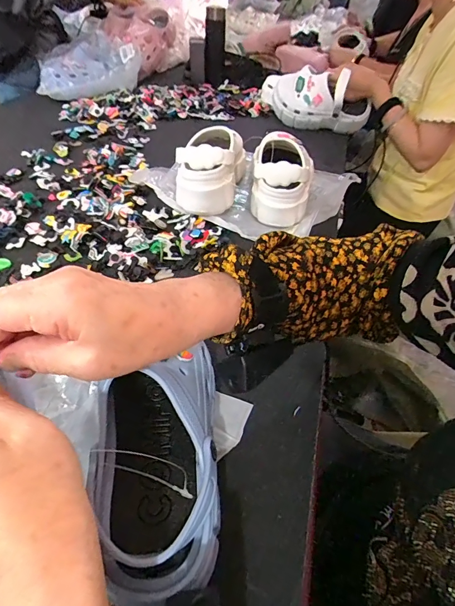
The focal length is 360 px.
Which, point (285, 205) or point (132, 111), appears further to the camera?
point (132, 111)

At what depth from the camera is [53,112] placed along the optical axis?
98.2 centimetres

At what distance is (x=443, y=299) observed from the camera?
26.7cm

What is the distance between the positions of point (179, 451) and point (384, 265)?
0.761ft

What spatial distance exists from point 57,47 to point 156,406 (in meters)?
1.331

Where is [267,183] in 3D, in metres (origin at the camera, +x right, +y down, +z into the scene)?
(0.067, -0.201, 0.599)

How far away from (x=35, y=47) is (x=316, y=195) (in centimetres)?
111.1

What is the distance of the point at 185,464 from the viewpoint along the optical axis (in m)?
0.285

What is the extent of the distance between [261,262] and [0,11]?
1351 millimetres

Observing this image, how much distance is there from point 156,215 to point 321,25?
2352mm

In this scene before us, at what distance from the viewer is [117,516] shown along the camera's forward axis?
0.256 meters

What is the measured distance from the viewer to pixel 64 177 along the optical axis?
72.3 centimetres

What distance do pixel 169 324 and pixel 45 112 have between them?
102.6 centimetres

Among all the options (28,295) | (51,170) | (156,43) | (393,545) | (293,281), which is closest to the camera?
(28,295)

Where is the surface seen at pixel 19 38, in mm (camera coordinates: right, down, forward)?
(-659, -839, 1127)

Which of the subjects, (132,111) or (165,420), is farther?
(132,111)

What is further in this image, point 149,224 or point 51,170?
point 51,170

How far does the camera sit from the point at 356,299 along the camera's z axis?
1.024 feet

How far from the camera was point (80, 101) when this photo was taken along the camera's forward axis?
1031 mm

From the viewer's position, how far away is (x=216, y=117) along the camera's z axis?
1.029m

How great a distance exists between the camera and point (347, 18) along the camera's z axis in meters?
2.183

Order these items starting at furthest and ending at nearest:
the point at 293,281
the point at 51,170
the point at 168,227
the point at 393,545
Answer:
1. the point at 51,170
2. the point at 168,227
3. the point at 393,545
4. the point at 293,281

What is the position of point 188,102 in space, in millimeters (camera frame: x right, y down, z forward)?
(-119, -620, 1097)
